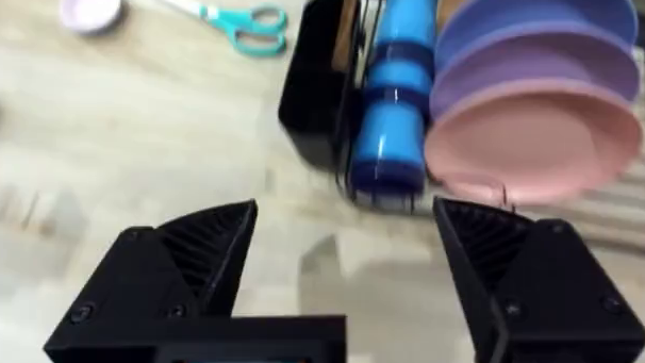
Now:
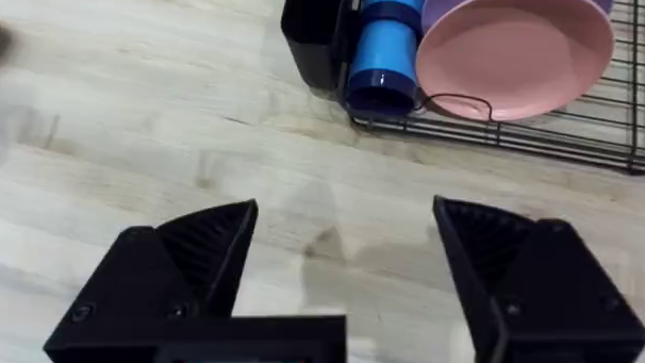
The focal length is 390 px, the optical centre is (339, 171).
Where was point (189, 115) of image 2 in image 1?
[180, 195]
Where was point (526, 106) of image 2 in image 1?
[544, 190]
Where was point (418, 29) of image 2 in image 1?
[427, 114]
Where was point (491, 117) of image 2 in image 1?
[505, 198]
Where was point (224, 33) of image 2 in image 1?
[218, 105]
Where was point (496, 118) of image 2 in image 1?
[511, 200]
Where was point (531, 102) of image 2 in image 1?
[550, 186]
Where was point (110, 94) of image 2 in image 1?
[95, 171]
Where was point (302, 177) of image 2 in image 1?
[301, 264]
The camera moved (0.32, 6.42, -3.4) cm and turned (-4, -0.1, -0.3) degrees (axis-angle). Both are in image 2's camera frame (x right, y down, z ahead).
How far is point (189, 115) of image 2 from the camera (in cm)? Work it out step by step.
In image 1: (180, 195)
Lens distortion: small
With the camera's turn undone = (180, 195) rotated by (4, 0.1, 0.3) degrees = (181, 167)
Disparity in y = 167 - 115 = 52 px
Pixels from centre = 167 - 171 = -4 px
Depth = (focal length · move down - pixels from centre · move ahead) / disparity = (390 · 6.42 - (-4) · (-3.4)) / 52 = (2503.8 - 13.6) / 52 = 2490.2 / 52 = 47.9 cm
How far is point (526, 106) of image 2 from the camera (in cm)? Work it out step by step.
In image 1: (544, 190)
Lens distortion: small
With the camera's turn undone = (544, 190) rotated by (4, 0.1, 0.3) degrees = (545, 164)
Disparity in y = 164 - 106 = 58 px
Pixels from centre = 164 - 171 = -7 px
Depth = (focal length · move down - pixels from centre · move ahead) / disparity = (390 · 6.42 - (-7) · (-3.4)) / 58 = (2503.8 - 23.8) / 58 = 2480 / 58 = 42.8 cm
